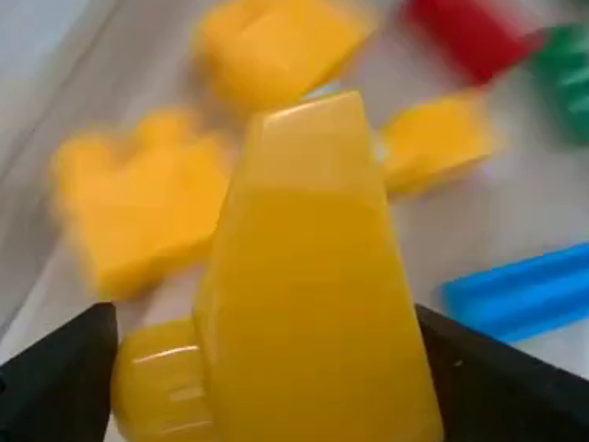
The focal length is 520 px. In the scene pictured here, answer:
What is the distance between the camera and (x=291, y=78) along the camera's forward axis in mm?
218

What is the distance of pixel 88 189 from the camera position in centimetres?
17.6

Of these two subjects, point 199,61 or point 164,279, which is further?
point 199,61

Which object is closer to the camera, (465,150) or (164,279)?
(164,279)

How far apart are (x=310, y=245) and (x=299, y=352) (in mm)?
18

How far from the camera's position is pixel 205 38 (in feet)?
0.736

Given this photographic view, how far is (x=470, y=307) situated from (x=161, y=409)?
178 mm

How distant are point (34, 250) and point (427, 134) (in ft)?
0.561

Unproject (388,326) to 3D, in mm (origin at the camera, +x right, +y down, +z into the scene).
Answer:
(15, 17, 86)

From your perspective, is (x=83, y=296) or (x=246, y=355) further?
(x=83, y=296)

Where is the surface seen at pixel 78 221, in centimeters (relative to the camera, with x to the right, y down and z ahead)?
(-7.5, 0.0, 16.9)

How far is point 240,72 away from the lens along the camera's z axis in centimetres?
22.1

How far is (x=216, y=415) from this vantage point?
0.086m

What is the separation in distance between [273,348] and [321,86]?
17.6cm

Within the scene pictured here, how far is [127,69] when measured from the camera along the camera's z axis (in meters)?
0.229

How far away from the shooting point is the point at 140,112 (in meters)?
0.223

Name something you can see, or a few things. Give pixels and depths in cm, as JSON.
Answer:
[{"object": "orange brick", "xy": [308, 294], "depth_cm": 8.6}]

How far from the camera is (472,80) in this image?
29.1cm
